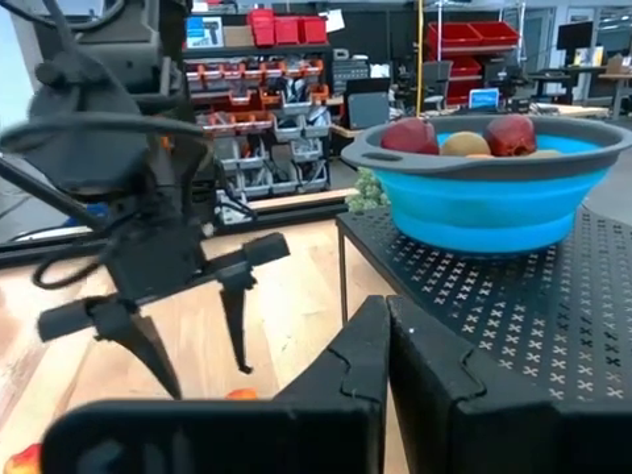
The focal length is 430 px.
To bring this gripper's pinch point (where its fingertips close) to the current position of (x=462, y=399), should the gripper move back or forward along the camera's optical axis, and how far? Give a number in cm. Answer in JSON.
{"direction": "back", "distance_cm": 5.2}

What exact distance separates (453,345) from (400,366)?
14 mm

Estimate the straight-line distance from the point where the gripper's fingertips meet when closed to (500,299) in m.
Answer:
0.177

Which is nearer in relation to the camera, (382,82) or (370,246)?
(370,246)

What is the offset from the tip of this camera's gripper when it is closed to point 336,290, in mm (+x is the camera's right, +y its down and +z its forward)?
(10, 51, 449)

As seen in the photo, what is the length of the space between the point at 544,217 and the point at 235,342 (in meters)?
0.246

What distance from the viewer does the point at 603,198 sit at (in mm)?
3222

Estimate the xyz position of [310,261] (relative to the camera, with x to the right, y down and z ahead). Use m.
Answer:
(-0.008, 0.037, 0.646)

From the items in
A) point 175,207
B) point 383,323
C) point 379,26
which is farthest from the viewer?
point 379,26

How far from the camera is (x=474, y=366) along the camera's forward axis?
6.6 cm

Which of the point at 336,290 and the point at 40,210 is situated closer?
the point at 336,290

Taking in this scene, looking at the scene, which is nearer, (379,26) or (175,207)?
(175,207)

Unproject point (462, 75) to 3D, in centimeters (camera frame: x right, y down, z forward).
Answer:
(136.1, -149.1, 385.7)

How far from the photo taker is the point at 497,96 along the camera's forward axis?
263.3 centimetres

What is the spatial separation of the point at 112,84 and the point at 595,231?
0.368 metres

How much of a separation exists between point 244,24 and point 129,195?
2166mm

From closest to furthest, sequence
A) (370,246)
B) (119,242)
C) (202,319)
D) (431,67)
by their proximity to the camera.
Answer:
(119,242) < (370,246) < (202,319) < (431,67)

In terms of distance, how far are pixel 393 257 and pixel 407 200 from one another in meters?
0.047

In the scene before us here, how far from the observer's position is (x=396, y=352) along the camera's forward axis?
0.085m

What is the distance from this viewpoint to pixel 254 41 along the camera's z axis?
216.5cm

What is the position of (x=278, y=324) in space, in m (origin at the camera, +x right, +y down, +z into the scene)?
(-0.042, 0.101, 0.493)

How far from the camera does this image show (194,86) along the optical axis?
88.85 inches

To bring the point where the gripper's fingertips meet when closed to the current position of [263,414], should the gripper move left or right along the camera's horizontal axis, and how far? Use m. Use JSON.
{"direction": "left", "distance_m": 0.021}

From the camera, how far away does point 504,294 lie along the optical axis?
0.259 meters

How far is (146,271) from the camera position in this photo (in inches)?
11.44

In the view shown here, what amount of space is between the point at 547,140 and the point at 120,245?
14.06 inches

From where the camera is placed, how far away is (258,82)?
90.24 inches
